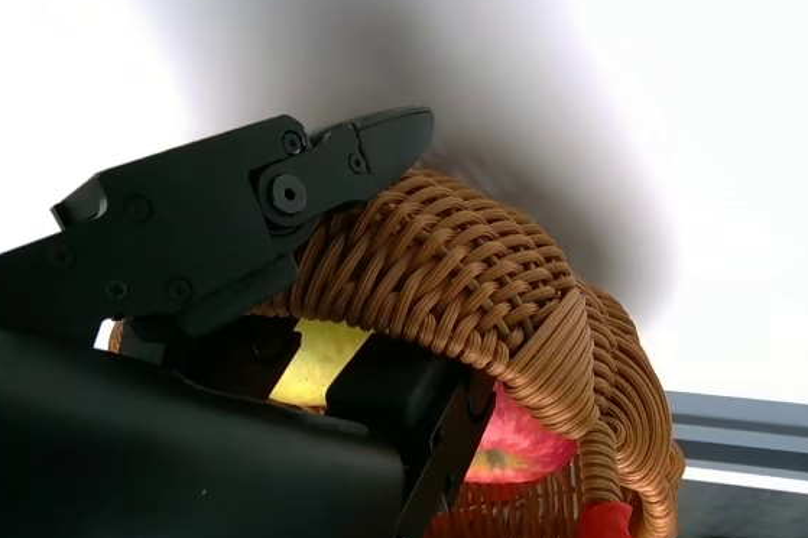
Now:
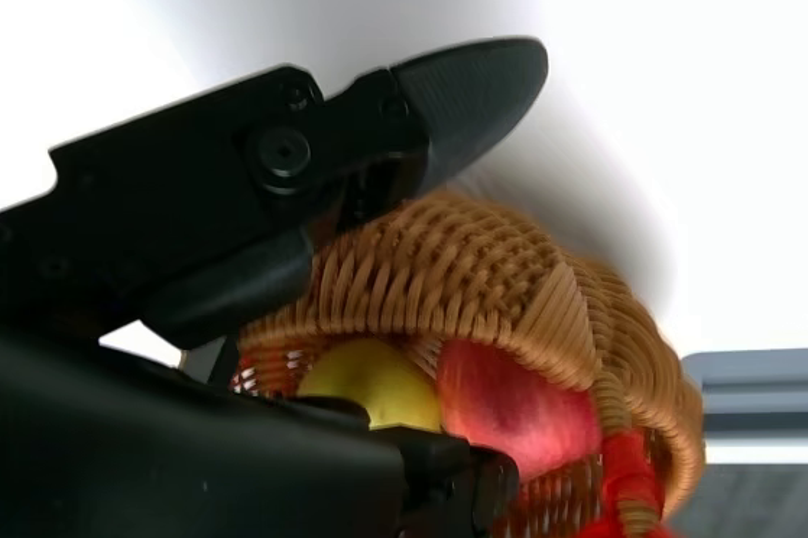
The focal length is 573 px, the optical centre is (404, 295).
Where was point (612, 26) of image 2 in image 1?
[636, 16]
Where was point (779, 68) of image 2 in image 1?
[804, 73]
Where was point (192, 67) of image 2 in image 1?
[185, 20]
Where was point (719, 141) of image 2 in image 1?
[730, 139]
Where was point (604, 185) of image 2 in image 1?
[609, 172]
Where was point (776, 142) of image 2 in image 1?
[789, 145]
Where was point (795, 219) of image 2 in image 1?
[795, 218]
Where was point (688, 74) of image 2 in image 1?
[709, 71]
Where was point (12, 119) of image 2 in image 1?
out of view
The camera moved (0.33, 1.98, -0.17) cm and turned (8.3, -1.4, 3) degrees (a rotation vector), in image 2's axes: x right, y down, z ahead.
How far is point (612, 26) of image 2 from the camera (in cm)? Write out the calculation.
Match in image 1: (636, 16)
Lens distortion: small
Corrected for the turn = (636, 16) rotated by (-8.3, 1.4, -3) degrees = (626, 99)
Parallax in y = 99 − 26 = 73 px
Pixels from centre = 99 − 295 = -196 px
Depth = (focal length × move down − pixels from centre × move ahead) ÷ parallax = (573 × 1.98 − (-196) × (-0.17)) ÷ 73 = (1134.54 − 33.32) ÷ 73 = 1101.22 ÷ 73 = 15.1 cm
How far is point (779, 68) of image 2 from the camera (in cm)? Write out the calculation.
Match in image 1: (804, 73)
Lens distortion: small
Corrected for the turn = (804, 73) rotated by (-8.3, 1.4, -3) degrees = (796, 141)
Parallax in y = 141 − 68 = 73 px
Pixels from centre = 141 − 295 = -154 px
Depth = (focal length × move down − pixels from centre × move ahead) ÷ parallax = (573 × 1.98 − (-154) × (-0.17)) ÷ 73 = (1134.54 − 26.18) ÷ 73 = 1108.36 ÷ 73 = 15.2 cm
